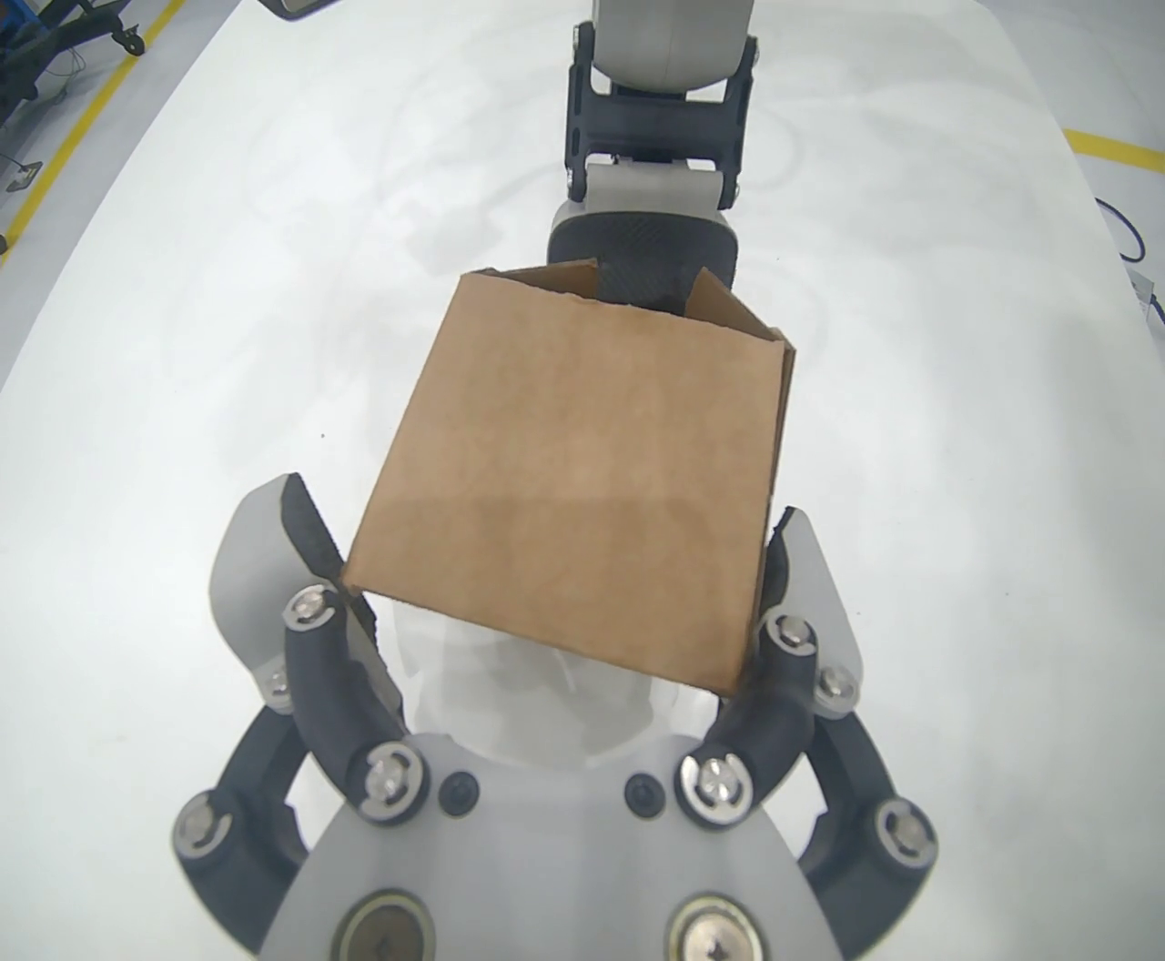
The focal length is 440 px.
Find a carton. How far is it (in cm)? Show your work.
Pixel: (584, 473)
Edges: (412, 395), (771, 501)
Size in pixels = sqrt((771 - 412)^2 + (501 - 395)^2) = 374 px
Actual size: about 8.3 cm
Depth = focal length * actual size / size in pixels = 440 * 8.3 / 374 = 9.8 cm
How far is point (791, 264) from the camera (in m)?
0.204
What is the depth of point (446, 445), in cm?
9.5
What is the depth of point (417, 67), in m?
0.255
